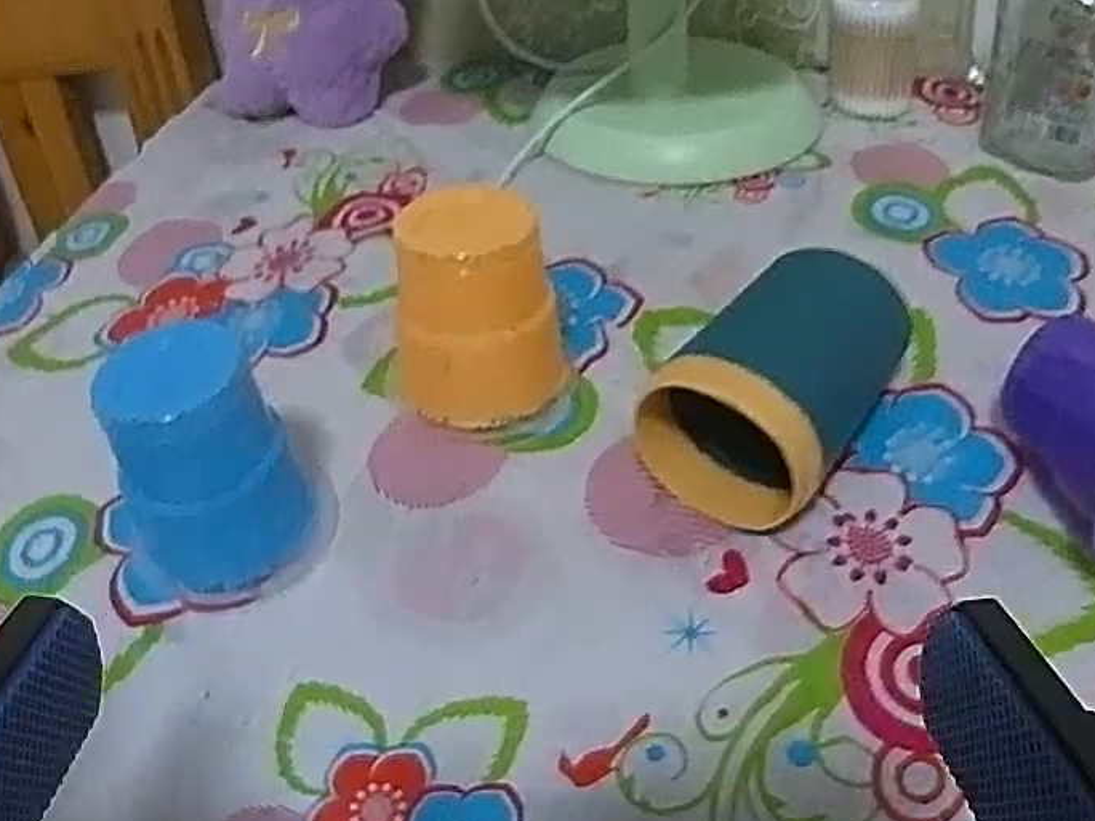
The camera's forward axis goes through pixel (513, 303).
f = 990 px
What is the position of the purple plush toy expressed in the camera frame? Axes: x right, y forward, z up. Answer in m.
(-0.127, 0.598, 0.189)
